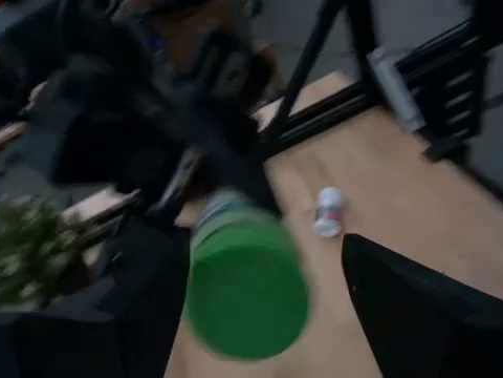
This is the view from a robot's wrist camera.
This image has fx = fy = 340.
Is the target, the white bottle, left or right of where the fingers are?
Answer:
right
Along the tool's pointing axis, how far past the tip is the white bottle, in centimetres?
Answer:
33.4
